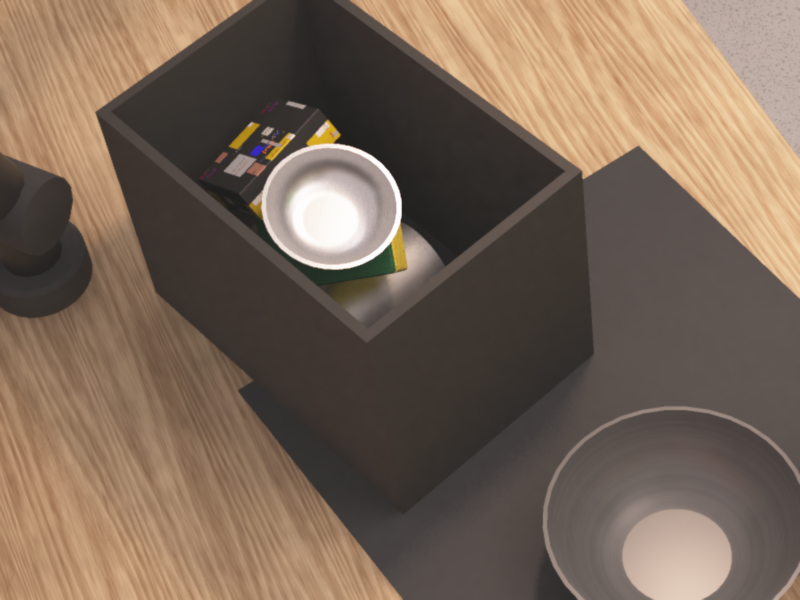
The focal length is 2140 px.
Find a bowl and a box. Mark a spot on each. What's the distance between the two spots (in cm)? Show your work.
Bowl: at (331, 206), depth ≈ 156.2 cm
Box: at (264, 153), depth ≈ 158.7 cm
Offset in the image plane ≈ 6.5 cm
Depth offset = 158.7 - 156.2 = 2.5 cm
Total distance = √(offset in the image plane² + depth offset²) = √(6.5² + 2.5²) = 7.0 cm
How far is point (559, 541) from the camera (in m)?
1.506
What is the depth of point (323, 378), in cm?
152.5
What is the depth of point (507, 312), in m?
1.513
